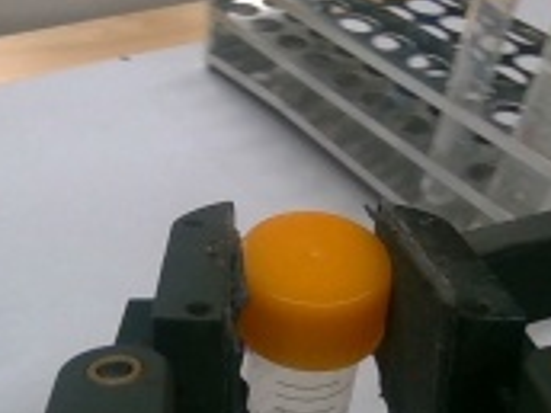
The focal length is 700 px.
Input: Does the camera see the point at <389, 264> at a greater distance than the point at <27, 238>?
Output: No.
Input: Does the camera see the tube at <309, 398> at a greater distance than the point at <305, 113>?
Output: No.
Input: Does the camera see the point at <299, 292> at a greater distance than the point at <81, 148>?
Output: No.
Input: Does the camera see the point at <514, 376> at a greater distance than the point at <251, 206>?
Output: No.
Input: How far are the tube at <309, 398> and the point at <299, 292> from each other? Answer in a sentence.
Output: The vector from the tube at <309, 398> to the point at <299, 292> has a length of 0.018 m.
